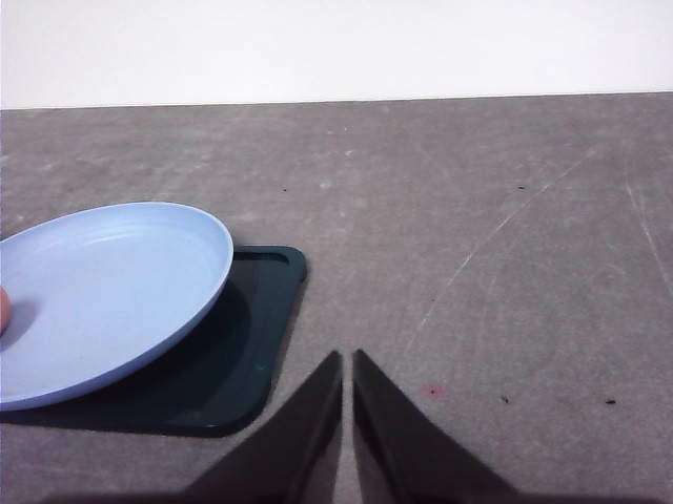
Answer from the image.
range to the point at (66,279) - 34.3 centimeters.
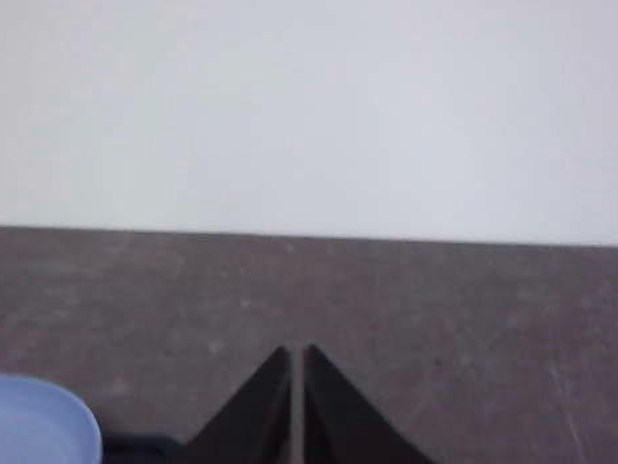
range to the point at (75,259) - 66.8 centimeters.
